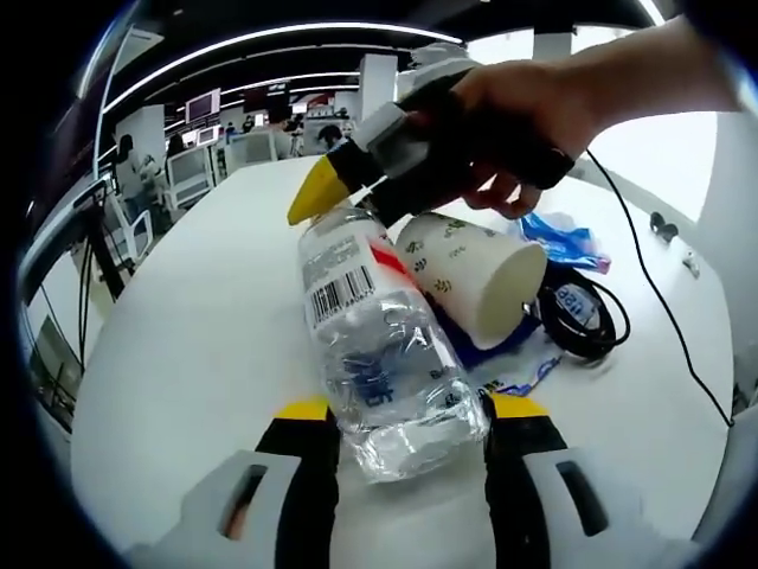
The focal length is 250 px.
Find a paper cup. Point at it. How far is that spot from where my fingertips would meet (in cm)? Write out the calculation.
Where the fingertips would meet: at (397, 389), depth ≈ 12.4 cm
Paper cup: at (480, 273), depth ≈ 11.6 cm
Ahead = object depth - fingertip depth = 11.6 - 12.4 = -0.8 cm
Right of the fingertips ≈ 4.0 cm
Down from the fingertips ≈ -6.0 cm
Distance = √(ahead² + right² + down²) = √((-0.8)² + 4.0² + (-6.0)²) = 7.3 cm
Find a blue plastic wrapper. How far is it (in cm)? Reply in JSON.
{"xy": [570, 245], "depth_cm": 23.0}
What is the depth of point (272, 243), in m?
0.260
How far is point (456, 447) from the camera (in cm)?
7.7
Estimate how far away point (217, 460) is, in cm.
8.4
